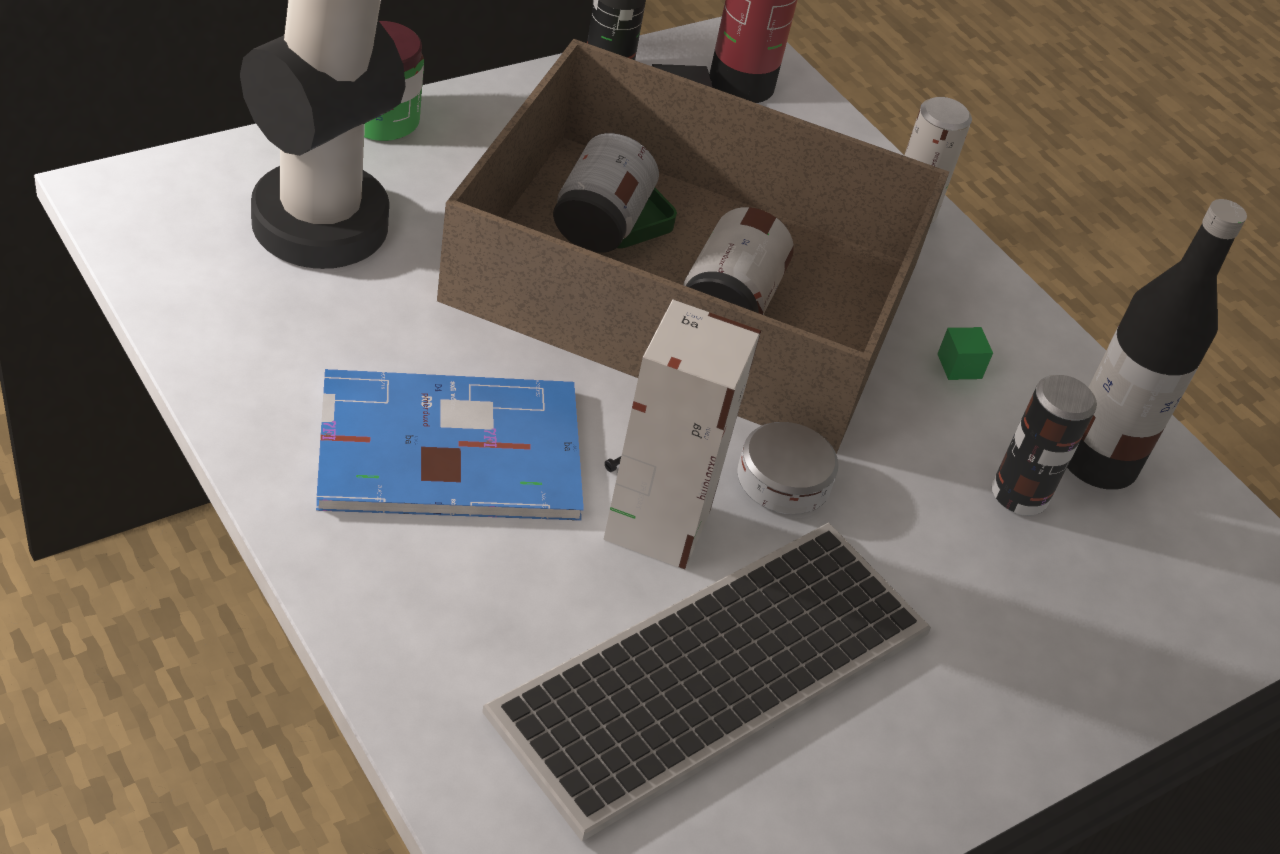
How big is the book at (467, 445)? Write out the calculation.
Actual size ~ 22.1 cm
Edge pixels: (320, 439), (578, 451)
Apparent size = sqrt((578 - 320)**2 + (451 - 439)**2) = 258 px
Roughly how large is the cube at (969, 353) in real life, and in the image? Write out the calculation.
Actual size ~ 5.3 cm
Edge pixels: (937, 353), (992, 353)
Apparent size = 992 - 937 = 55 px
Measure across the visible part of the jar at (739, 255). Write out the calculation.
Actual size ~ 7.7 cm
Edge pixels: (708, 240), (781, 276)
Apparent size = sqrt((781 - 708)**2 + (276 - 240)**2) = 81 px
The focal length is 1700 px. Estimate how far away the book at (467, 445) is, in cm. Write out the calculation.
Distance from the camera = focal length * actual size / apparent size = 1700 * 22.1 / 258 = 145.6 cm
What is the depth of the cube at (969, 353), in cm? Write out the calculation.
Distance from the camera = focal length * actual size / apparent size = 1700 * 5.3 / 55 = 163.8 cm
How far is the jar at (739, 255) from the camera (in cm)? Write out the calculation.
Distance from the camera = focal length * actual size / apparent size = 1700 * 7.7 / 81 = 161.6 cm
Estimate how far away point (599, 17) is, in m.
1.807
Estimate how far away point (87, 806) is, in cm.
213.5
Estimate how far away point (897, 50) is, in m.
3.604
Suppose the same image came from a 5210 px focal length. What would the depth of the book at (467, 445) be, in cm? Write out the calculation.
Distance from the camera = focal length * actual size / apparent size = 5210 * 22.1 / 258 = 446.3 cm
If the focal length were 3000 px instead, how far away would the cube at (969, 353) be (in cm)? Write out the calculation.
Distance from the camera = focal length * actual size / apparent size = 3000 * 5.3 / 55 = 289.1 cm
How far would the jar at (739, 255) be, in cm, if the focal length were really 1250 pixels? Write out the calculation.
Distance from the camera = focal length * actual size / apparent size = 1250 * 7.7 / 81 = 118.8 cm
